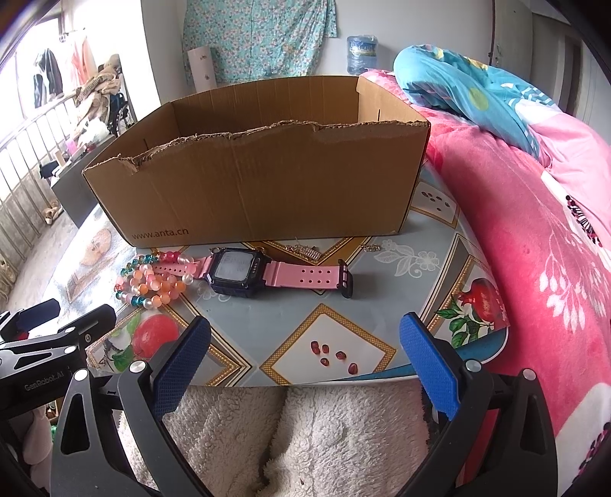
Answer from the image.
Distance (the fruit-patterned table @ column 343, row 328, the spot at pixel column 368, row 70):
38.7 in
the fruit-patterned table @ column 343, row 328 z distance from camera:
6.4 in
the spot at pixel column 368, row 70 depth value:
27.8 in
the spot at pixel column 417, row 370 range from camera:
3.3 in
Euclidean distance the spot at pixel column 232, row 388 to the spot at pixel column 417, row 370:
5.3 in
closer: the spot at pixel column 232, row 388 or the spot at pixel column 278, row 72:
The spot at pixel column 232, row 388
